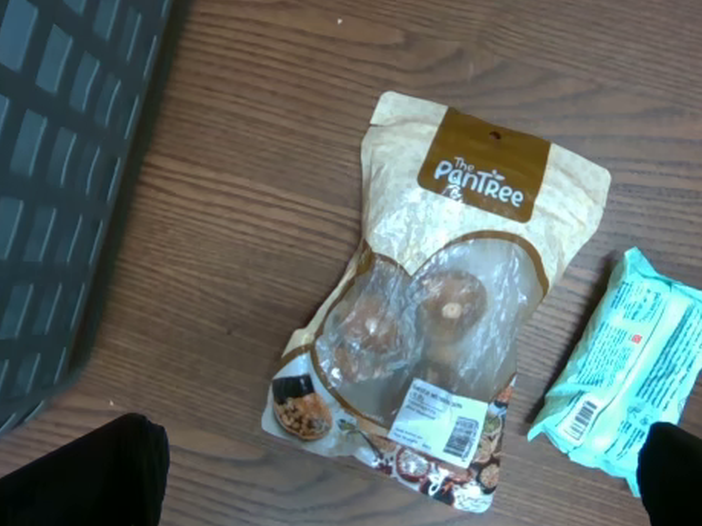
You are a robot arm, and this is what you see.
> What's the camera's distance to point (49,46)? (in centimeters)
About 21.0 cm
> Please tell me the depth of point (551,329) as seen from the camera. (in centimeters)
About 30.1 cm
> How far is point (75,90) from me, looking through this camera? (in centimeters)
About 23.3 cm
